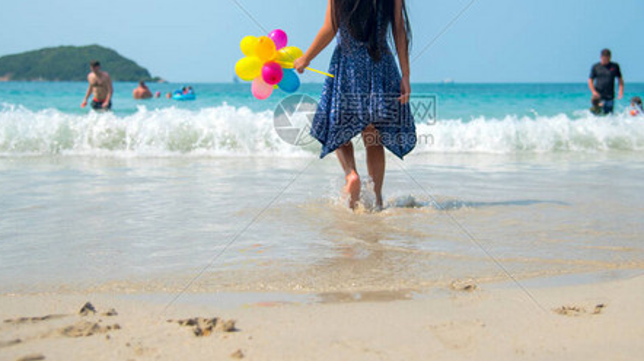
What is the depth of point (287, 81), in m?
4.281
